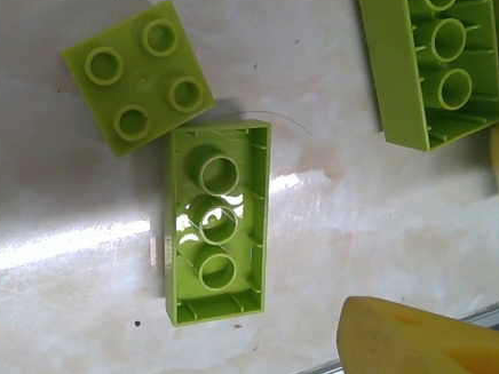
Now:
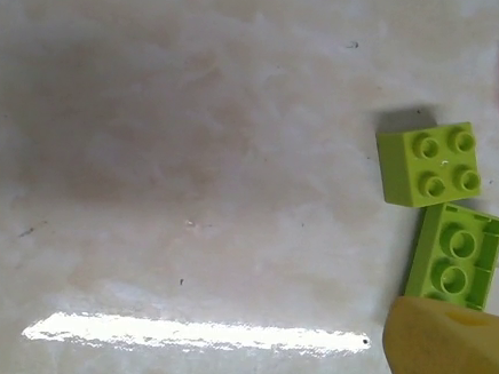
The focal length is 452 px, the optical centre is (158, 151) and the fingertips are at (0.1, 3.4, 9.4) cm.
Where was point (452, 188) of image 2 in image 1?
[165, 112]
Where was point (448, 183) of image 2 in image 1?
[154, 107]
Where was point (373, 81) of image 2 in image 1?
out of view
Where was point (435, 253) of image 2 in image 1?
[186, 194]
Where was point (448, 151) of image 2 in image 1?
[140, 58]
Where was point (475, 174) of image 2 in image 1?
[192, 81]
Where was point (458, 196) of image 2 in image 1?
[178, 120]
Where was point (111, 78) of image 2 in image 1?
out of view
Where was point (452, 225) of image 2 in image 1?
[200, 150]
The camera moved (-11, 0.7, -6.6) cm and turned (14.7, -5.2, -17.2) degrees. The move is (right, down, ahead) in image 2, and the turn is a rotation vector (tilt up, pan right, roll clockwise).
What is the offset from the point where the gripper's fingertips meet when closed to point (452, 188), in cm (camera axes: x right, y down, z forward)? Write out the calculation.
Match in image 1: (165, 112)
Lens distortion: small
Without the rotation = (165, 112) rotated by (-14.7, 5.2, 17.2) degrees = (200, 237)
Shift in x = 200 − 452 = -252 px
Pixels from centre = 200 − 158 = 42 px
Depth = (focal length × move right − pixels from centre × move ahead) ÷ shift = (452 × (-11) − 42 × (-6.6)) ÷ (-252) = (-4972 − (-277.2)) ÷ (-252) = -4694.8 ÷ (-252) = 18.6 cm
Right of the camera ≈ 12.3 cm
Down from the camera ≈ 1.5 cm
From the fingertips = (right, down, depth) − fingertips = (12.3, 1.5, 18.6) − (0.1, 3.4, 9.4) = (12.2, -1.9, 9.2) cm
Would the fingertips close on that exact spot? no
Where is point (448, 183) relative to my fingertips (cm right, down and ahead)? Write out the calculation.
Match in image 1: (154, 107)
Lens distortion: small
Without the rotation = (154, 107) rotated by (-14.7, 5.2, 17.2) degrees = (191, 229)
Shift in x = 191 − 448 = -257 px
Pixels from centre = 191 − 158 = 33 px
Depth = (focal length × move right − pixels from centre × move ahead) ÷ shift = (452 × (-11) − 33 × (-6.6)) ÷ (-257) = (-4972 − (-217.8)) ÷ (-257) = -4754.2 ÷ (-257) = 18.5 cm
Right of the camera = (x − centre x) × depth ÷ focal length = (448 − 158) × 18.5 ÷ 452 = 11.9 cm
Down from the camera = (y − centre y) × depth ÷ focal length = (183 − 151) × 18.5 ÷ 452 = 1.3 cm
From the fingertips = (right, down, depth) − fingertips = (11.9, 1.3, 18.5) − (0.1, 3.4, 9.4) = (11.8, -2.1, 9.1) cm
Would the fingertips close on that exact spot? no
